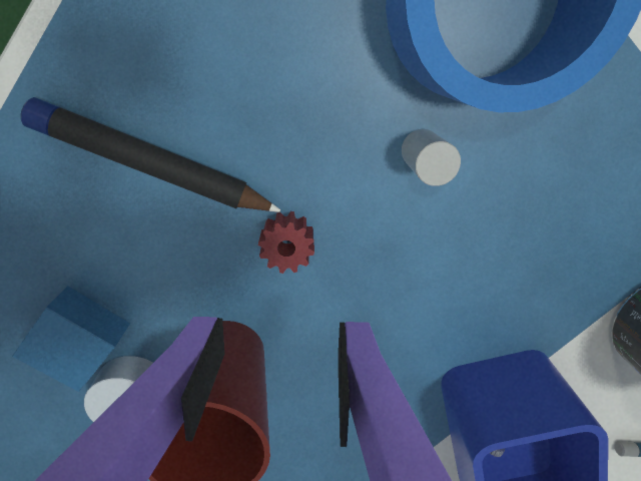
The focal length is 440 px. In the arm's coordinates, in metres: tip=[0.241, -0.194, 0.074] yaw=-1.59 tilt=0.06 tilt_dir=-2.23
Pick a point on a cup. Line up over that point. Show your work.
Cup: at (222, 431)
Spot straight below the gripper: (292, 207)
Offset right in the image ≈ -0.041 m
Offset up in the image ≈ -0.132 m
Image right, in the arm's axes = (cos(yaw), sin(yaw)) = (cos(-1.59), sin(-1.59)) = (-0.019, -1.000)
Image up, in the arm's axes = (-sin(yaw), cos(yaw)) = (1.000, -0.019)
Move = offset right * image right + offset up * image up = -0.041 * (-0.019, -1.000) + (-0.132) * (1.000, -0.019) = (-0.131, 0.044) m
New position = tip + move = (0.241, -0.194) + (-0.131, 0.044) = (0.110, -0.150) m
Distance to move = sqrt((-0.131)^2 + 0.044^2) = 0.138 m
Lined up before the move (within 0.02 m)? 0.138 >= 0.02, so no
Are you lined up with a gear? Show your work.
Gear: at (286, 251)
Spot straight below the gripper: (292, 207)
Offset right in the image ≈ -0.003 m
Offset up in the image ≈ -0.023 m
Image right, in the arm's axes = (cos(yaw), sin(yaw)) = (cos(-1.59), sin(-1.59)) = (-0.019, -1.000)
Image up, in the arm's axes = (-sin(yaw), cos(yaw)) = (1.000, -0.019)
Move = offset right * image right + offset up * image up = -0.003 * (-0.019, -1.000) + (-0.023) * (1.000, -0.019) = (-0.023, 0.003) m
New position = tip + move = (0.241, -0.194) + (-0.023, 0.003) = (0.218, -0.191) m
Distance to move = sqrt((-0.023)^2 + 0.003^2) = 0.023 m
Lined up (within 0.02 m)? 0.023 >= 0.02, so no
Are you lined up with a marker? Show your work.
Marker: at (140, 155)
Spot straight below the gripper: (292, 207)
Offset right in the image ≈ -0.080 m
Offset up in the image ≈ 0.033 m
Image right, in the arm's axes = (cos(yaw), sin(yaw)) = (cos(-1.59), sin(-1.59)) = (-0.019, -1.000)
Image up, in the arm's axes = (-sin(yaw), cos(yaw)) = (1.000, -0.019)
Move = offset right * image right + offset up * image up = -0.080 * (-0.019, -1.000) + 0.033 * (1.000, -0.019) = (0.035, 0.079) m
New position = tip + move = (0.241, -0.194) + (0.035, 0.079) = (0.276, -0.115) m
Distance to move = sqrt(0.035^2 + 0.079^2) = 0.086 m
Lined up (within 0.02 m)? 0.086 >= 0.02, so no
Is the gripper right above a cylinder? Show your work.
Cylinder: at (431, 157)
Spot straight below the gripper: (292, 207)
Offset right in the image ≈ 0.069 m
Offset up in the image ≈ 0.040 m
Image right, in the arm's axes = (cos(yaw), sin(yaw)) = (cos(-1.59), sin(-1.59)) = (-0.019, -1.000)
Image up, in the arm's axes = (-sin(yaw), cos(yaw)) = (1.000, -0.019)
Move = offset right * image right + offset up * image up = 0.069 * (-0.019, -1.000) + 0.040 * (1.000, -0.019) = (0.039, -0.070) m
New position = tip + move = (0.241, -0.194) + (0.039, -0.070) = (0.280, -0.264) m
Distance to move = sqrt(0.039^2 + (-0.070)^2) = 0.080 m
Lined up (within 0.02 m)? 0.080 >= 0.02, so no
